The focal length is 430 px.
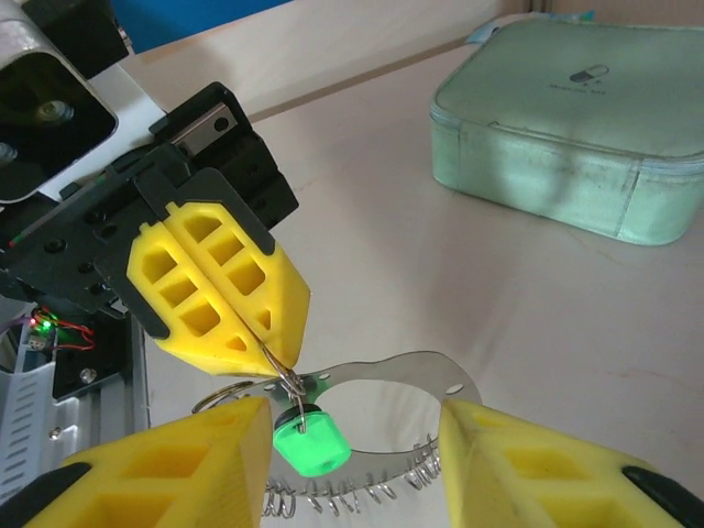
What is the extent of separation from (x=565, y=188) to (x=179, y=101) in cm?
54.6

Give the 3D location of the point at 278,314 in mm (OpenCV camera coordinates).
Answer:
(-23, 16, 139)

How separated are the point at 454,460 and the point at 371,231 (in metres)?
0.380

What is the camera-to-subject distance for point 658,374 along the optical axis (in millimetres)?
305

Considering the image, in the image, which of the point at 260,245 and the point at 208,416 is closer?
the point at 208,416

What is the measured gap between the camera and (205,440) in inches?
2.81

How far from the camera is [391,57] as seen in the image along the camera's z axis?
724 millimetres

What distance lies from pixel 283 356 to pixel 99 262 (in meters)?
0.072

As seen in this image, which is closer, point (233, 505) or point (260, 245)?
point (233, 505)

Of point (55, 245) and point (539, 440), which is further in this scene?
point (55, 245)

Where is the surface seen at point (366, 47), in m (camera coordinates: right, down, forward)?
(0.027, -0.350, 0.697)

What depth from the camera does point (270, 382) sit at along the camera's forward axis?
14.3 centimetres

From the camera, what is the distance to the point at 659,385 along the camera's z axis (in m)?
0.300

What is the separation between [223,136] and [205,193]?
0.130ft

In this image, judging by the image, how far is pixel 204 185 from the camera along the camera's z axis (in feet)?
0.496

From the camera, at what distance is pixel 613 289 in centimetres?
35.6

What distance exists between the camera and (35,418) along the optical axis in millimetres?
377
